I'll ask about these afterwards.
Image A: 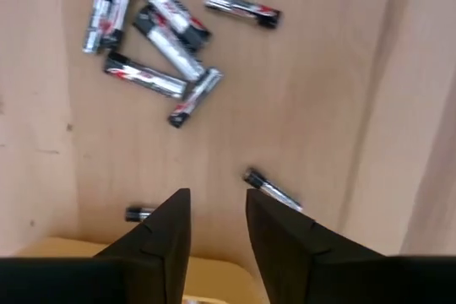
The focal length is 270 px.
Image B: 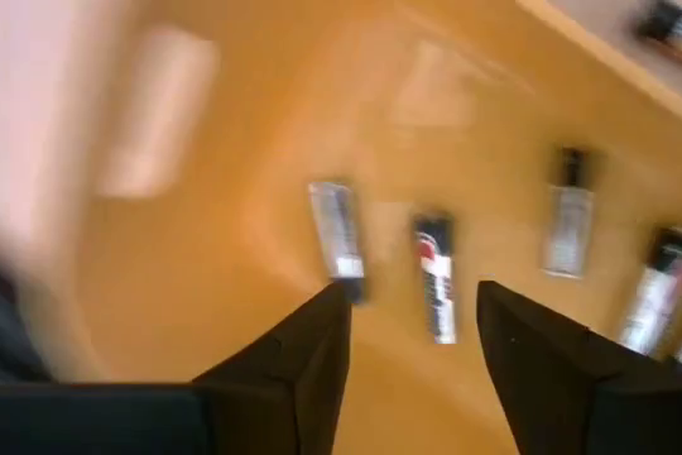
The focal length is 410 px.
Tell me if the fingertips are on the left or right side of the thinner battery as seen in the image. Left.
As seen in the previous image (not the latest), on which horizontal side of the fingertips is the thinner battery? Left.
